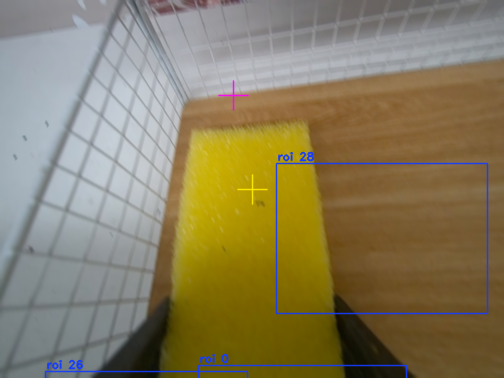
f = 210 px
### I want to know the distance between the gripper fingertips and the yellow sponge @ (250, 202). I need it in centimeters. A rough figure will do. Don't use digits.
four centimetres

